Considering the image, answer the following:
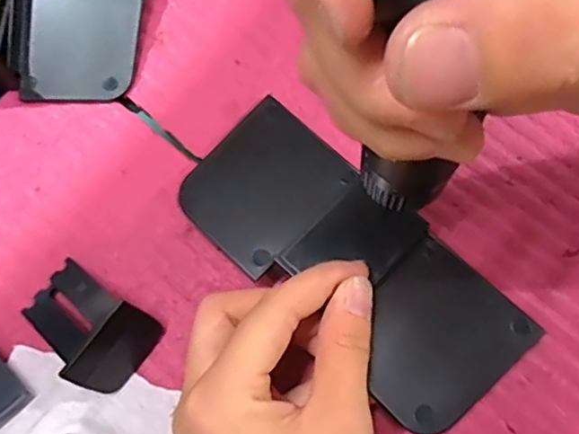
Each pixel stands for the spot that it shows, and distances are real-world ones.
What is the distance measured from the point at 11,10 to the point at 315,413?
0.26 m

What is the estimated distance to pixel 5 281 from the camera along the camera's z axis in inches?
11.99

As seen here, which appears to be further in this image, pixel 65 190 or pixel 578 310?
pixel 65 190

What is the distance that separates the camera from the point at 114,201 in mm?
310

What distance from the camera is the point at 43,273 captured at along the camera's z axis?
301mm

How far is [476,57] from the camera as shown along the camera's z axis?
0.312 ft

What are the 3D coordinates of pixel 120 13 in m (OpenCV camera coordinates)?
(-0.090, -0.109, 0.330)

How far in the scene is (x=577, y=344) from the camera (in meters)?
0.27

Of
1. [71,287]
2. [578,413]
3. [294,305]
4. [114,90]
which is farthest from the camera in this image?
[114,90]

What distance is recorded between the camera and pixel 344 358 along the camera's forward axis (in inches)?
8.90

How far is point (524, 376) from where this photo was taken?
266 mm

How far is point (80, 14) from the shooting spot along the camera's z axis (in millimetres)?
330

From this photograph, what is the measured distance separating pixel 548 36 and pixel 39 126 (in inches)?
11.34

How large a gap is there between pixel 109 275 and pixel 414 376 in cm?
15.0

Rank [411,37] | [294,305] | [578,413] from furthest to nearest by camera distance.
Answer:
1. [578,413]
2. [294,305]
3. [411,37]

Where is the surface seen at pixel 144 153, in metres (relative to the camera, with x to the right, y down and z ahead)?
(-0.074, -0.033, 0.316)

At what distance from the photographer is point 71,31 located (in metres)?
0.33

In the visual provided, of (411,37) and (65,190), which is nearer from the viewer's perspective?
(411,37)

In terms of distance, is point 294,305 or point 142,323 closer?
point 294,305

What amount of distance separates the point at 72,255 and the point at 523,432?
223mm

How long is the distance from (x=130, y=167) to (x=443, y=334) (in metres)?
0.17

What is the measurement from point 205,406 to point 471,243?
145 mm

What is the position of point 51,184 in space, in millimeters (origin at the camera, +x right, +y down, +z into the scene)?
(-120, -16, 316)
